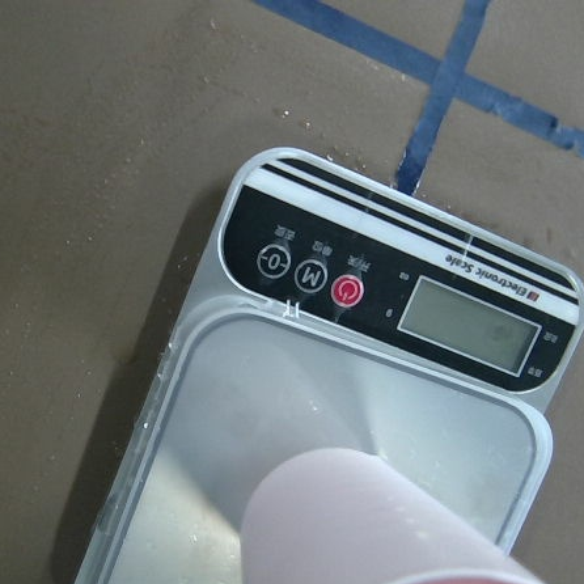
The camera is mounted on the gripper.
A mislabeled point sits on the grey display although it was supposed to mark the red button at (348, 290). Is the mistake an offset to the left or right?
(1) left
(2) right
2
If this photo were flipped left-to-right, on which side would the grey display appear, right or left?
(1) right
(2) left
2
